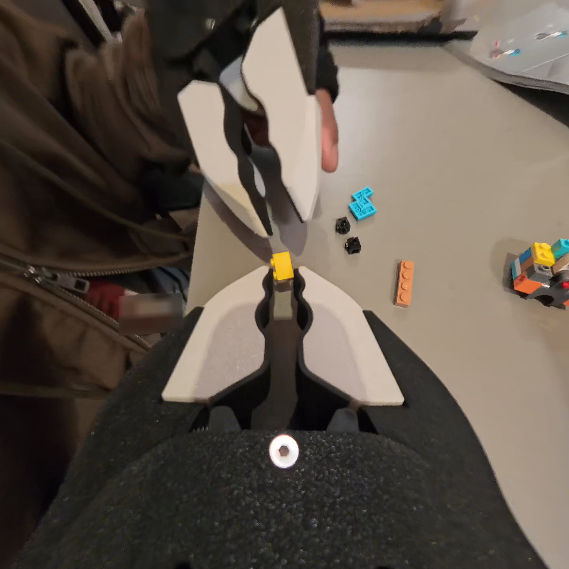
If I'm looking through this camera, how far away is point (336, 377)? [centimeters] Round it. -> around 7cm
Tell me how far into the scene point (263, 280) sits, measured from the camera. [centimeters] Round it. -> around 11cm
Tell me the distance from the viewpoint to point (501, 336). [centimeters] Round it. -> around 14cm
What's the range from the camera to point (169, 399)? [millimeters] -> around 63mm
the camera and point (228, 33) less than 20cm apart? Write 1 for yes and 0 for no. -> 1
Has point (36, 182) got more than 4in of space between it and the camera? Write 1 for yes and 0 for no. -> 1
